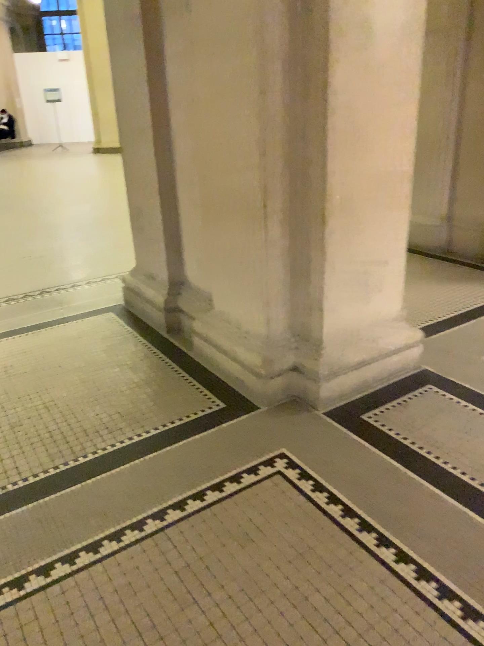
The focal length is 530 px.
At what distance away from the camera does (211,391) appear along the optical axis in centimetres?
268

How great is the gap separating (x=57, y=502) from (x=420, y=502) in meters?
1.32

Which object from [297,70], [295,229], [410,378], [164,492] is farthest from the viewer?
[410,378]

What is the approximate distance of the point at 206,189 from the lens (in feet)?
8.84

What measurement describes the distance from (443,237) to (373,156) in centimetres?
261

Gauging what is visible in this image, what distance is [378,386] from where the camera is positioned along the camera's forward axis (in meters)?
2.66

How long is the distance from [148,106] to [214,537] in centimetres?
229

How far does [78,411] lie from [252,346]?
34.9 inches

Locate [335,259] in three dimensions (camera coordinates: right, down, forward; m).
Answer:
(0.43, -0.25, 2.41)

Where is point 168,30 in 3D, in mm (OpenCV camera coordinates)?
(-357, -1415, 2646)

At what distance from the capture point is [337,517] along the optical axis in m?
1.84

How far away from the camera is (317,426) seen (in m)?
2.37

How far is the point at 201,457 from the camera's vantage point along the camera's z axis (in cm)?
219

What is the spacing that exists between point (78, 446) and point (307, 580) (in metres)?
1.15

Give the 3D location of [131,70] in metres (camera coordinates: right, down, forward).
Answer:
(-0.61, -1.36, 2.96)

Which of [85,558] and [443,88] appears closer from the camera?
[85,558]

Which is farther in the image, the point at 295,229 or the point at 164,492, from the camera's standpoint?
the point at 295,229

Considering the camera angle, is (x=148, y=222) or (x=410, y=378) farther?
(x=148, y=222)

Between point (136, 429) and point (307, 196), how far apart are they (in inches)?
50.6

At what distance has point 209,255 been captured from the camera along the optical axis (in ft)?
9.32

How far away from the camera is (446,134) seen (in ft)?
14.5

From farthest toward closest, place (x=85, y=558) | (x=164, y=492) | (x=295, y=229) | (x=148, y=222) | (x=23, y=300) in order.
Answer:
(x=23, y=300), (x=148, y=222), (x=295, y=229), (x=164, y=492), (x=85, y=558)

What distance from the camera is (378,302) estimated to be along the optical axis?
8.77 ft
